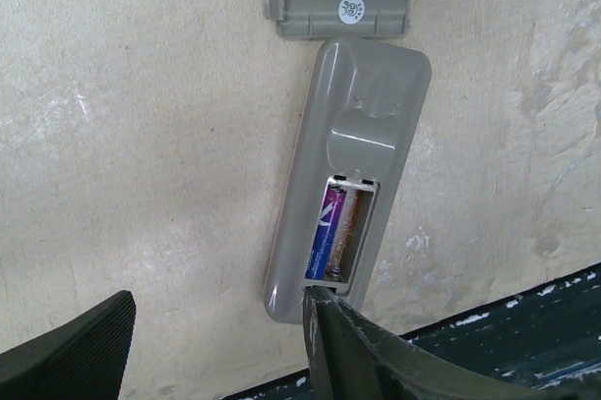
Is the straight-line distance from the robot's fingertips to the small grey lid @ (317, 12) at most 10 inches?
Yes

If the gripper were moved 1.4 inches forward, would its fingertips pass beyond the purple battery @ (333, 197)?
No

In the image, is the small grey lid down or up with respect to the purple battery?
up

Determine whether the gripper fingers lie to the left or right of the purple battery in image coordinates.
left

